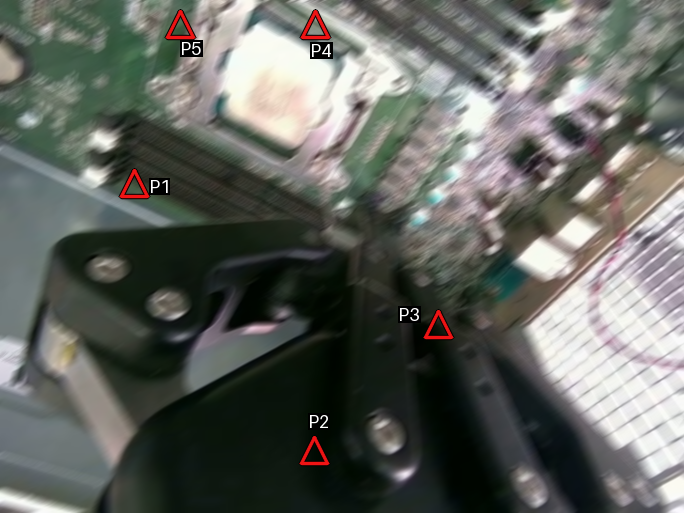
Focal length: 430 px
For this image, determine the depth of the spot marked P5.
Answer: 7.0 inches
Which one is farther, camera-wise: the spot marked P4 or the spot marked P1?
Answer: the spot marked P1
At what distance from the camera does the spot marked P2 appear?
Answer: 2.5 inches
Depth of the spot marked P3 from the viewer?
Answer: 3.9 inches
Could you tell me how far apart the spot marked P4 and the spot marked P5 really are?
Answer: 2.3 inches
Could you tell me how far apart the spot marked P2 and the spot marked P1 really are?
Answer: 7.8 inches
